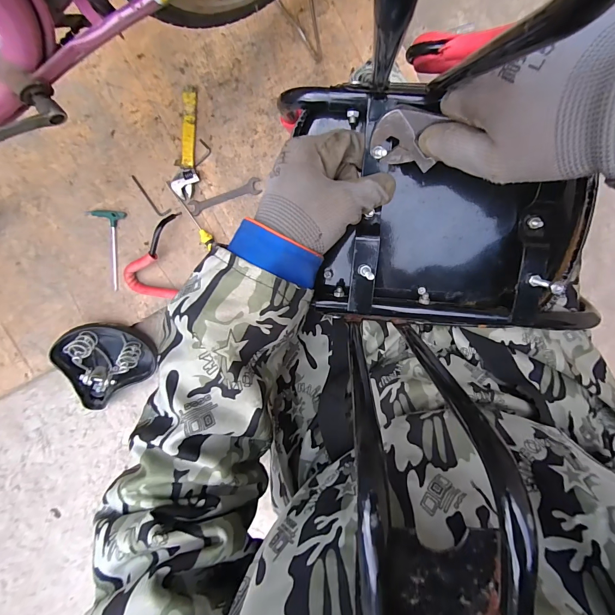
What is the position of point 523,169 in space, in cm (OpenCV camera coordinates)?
(12.5, -8.0, 17.6)

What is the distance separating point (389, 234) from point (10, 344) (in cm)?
98.5

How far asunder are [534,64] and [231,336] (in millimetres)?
240

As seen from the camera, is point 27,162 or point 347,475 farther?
point 27,162

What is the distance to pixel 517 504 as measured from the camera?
0.129m

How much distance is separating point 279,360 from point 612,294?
932mm

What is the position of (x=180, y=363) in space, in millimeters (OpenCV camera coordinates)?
(-90, 39, 249)

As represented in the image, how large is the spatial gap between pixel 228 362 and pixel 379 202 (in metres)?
0.167

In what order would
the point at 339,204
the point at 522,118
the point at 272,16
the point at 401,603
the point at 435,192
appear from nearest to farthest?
the point at 401,603 < the point at 522,118 < the point at 339,204 < the point at 435,192 < the point at 272,16

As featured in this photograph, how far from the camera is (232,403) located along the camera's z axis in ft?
0.838

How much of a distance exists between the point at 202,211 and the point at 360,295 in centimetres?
59.2

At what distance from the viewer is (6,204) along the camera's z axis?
0.799 metres

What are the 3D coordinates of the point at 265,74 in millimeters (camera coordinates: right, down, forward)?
(-92, -524, 706)

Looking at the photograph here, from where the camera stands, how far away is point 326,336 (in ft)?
1.201

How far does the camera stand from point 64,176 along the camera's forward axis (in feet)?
2.533

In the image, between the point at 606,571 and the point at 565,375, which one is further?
the point at 565,375

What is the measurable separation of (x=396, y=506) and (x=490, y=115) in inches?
9.30

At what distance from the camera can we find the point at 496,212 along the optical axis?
29.0 centimetres

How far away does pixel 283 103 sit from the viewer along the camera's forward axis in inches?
11.23

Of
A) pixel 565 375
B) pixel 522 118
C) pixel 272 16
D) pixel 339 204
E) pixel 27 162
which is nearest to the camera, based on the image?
pixel 522 118

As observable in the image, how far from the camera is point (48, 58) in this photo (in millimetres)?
449

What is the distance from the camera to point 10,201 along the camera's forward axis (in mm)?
799

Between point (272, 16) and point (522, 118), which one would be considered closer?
point (522, 118)
